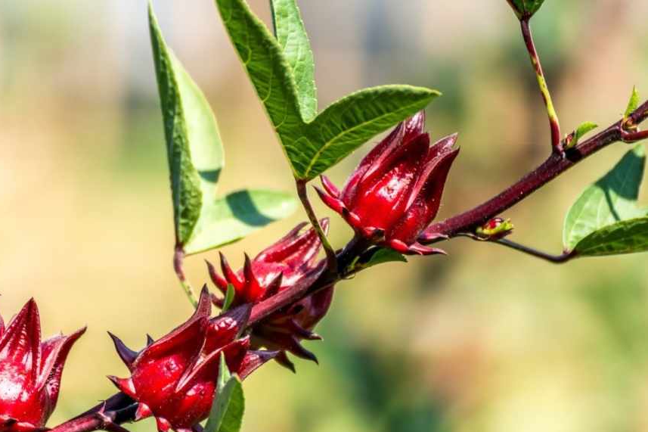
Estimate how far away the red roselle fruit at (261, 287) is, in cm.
118.3
